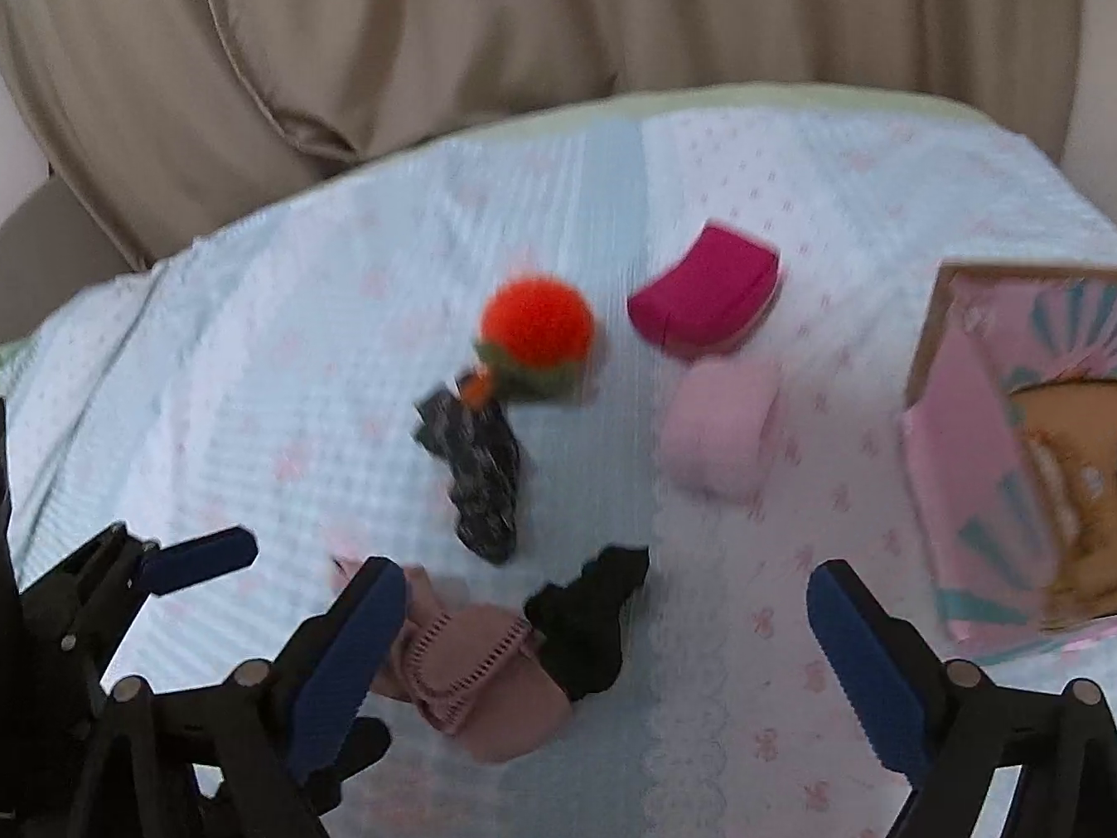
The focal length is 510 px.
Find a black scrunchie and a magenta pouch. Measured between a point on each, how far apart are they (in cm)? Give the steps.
Black scrunchie: pixel (591, 624), depth ≈ 20.8 cm
Magenta pouch: pixel (705, 301), depth ≈ 30.3 cm
Difference in the image plane ≈ 17.5 cm
Depth difference = 30.3 − 20.8 = 9.5 cm
Distance = √(difference in the image plane² + depth difference²) = √(17.5² + 9.5²) = 19.9 cm
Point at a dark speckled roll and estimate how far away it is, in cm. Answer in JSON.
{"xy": [479, 472], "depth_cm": 26.8}
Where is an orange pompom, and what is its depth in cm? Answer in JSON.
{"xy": [537, 335], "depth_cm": 30.2}
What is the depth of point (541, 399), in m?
0.32
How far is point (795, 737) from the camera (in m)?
0.18
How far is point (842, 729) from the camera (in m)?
0.18
